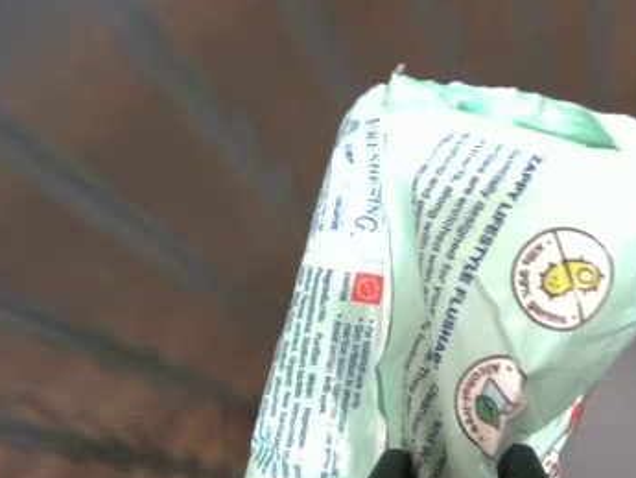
From the camera, how far is the mint-green wipes packet @ (480, 251)?
8.0 cm.

From the camera, how far is the spot at pixel (194, 399)?
27.8 cm.

From the camera, how far is the spot at pixel (430, 248)?
8.4 cm.

From the camera, how far is the spot at pixel (76, 224)?
20.9 cm.

From the camera, how far is the spot at pixel (281, 0)?
21.7 cm.

From the camera, how far is the spot at pixel (371, 358)?
9.5 cm.

